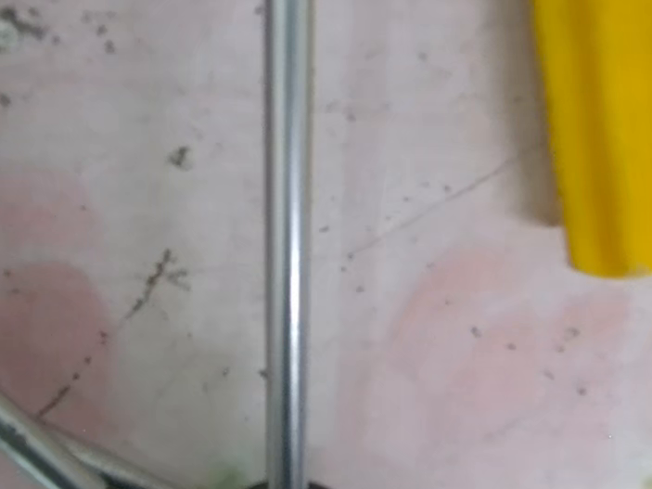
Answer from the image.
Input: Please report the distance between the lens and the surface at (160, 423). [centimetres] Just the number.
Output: 10.0
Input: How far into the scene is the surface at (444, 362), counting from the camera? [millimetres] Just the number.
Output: 109
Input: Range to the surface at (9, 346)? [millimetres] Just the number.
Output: 91
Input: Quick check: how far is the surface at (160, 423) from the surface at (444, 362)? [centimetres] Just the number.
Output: 4.9
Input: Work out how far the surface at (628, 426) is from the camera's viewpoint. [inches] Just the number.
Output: 4.8
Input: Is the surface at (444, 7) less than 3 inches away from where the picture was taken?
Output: no
